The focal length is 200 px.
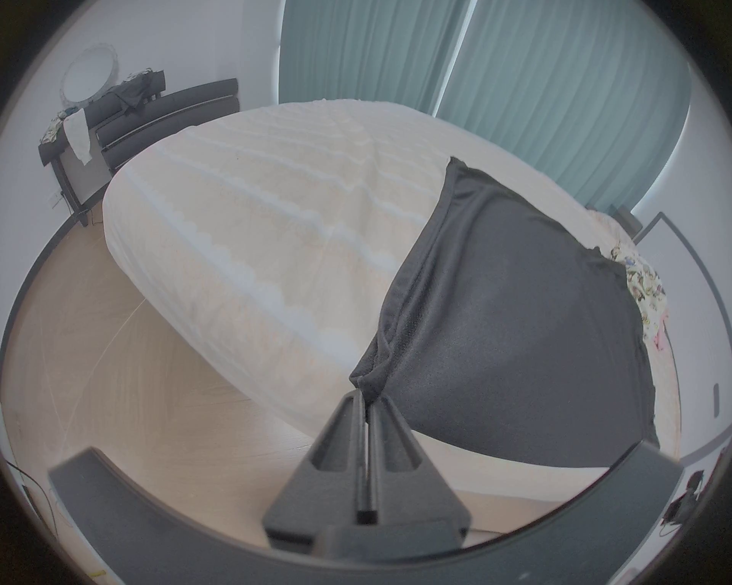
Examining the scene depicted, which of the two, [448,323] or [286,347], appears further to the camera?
[448,323]

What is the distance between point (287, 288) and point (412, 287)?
0.282 ft

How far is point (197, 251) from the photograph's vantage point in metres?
0.130

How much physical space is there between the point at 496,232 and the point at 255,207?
261 mm

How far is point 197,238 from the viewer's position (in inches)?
5.29

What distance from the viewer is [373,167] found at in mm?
247

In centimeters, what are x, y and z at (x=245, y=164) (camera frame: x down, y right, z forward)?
(-16.8, -15.7, 20.7)

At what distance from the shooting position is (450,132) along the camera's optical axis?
0.628 metres

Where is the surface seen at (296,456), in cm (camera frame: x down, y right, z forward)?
(38.6, -16.4, 37.1)

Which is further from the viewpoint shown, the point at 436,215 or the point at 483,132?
the point at 483,132

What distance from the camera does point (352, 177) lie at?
8.74 inches

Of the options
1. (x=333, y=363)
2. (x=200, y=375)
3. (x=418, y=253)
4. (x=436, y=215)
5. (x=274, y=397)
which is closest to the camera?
(x=333, y=363)

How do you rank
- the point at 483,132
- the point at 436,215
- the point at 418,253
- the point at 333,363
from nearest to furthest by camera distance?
the point at 333,363
the point at 418,253
the point at 436,215
the point at 483,132

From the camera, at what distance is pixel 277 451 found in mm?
366

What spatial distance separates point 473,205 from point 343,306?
0.709 feet

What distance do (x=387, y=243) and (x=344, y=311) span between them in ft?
0.246

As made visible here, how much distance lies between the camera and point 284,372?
111 mm

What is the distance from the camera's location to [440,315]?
0.449 ft

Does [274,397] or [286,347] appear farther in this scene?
[274,397]

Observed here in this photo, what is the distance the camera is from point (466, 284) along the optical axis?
0.161 metres

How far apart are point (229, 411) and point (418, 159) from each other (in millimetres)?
699

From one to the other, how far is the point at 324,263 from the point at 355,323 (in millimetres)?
51

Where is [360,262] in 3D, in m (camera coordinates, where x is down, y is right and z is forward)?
(-0.023, -0.004, 0.148)
